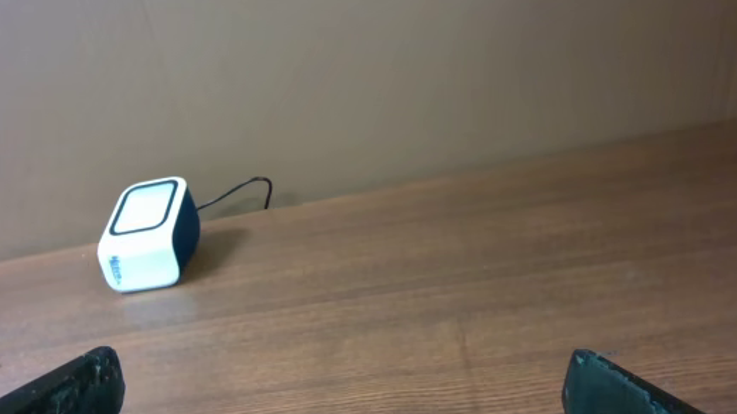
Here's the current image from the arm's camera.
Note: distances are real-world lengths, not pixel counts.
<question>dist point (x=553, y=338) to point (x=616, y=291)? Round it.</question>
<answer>0.07 m</answer>
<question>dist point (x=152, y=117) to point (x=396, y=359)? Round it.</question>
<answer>0.45 m</answer>
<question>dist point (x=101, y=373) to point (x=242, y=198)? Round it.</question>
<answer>0.57 m</answer>
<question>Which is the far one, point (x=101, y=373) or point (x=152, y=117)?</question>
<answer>point (x=152, y=117)</answer>
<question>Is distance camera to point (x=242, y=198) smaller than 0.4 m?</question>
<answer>no</answer>
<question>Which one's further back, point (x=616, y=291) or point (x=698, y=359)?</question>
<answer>point (x=616, y=291)</answer>
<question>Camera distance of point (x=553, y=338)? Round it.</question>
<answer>0.34 m</answer>
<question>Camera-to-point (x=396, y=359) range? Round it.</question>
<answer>0.35 m</answer>
